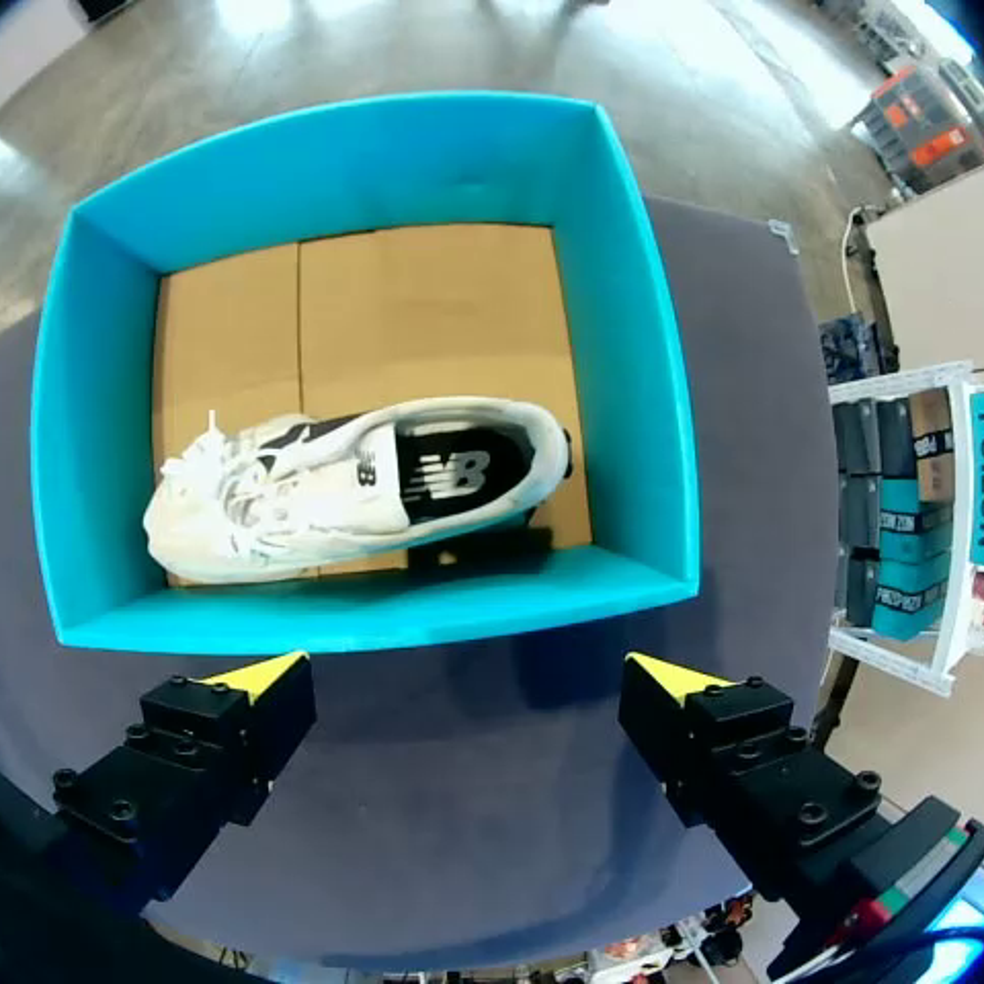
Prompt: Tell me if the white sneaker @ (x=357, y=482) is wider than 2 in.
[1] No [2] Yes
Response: 2

